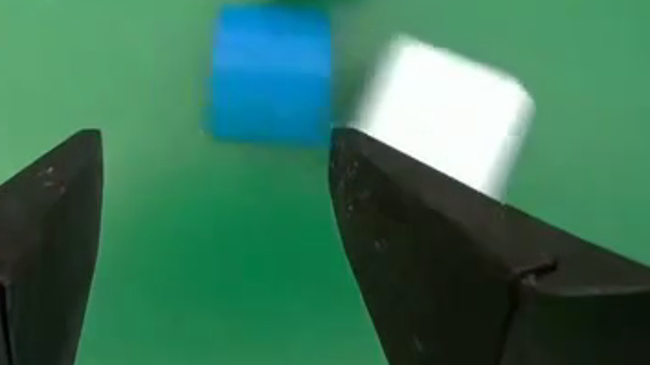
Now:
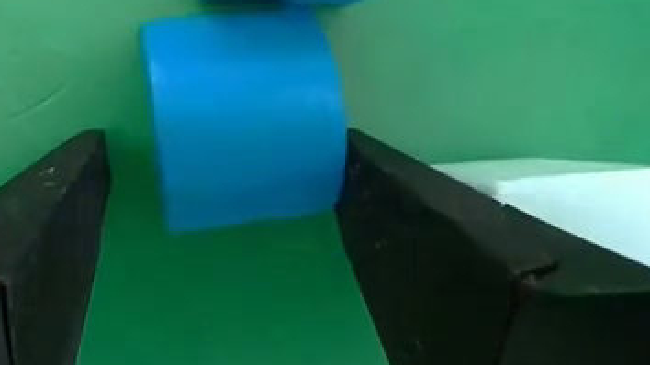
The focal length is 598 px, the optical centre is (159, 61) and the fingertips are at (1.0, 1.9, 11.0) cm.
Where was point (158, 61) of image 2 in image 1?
[220, 36]
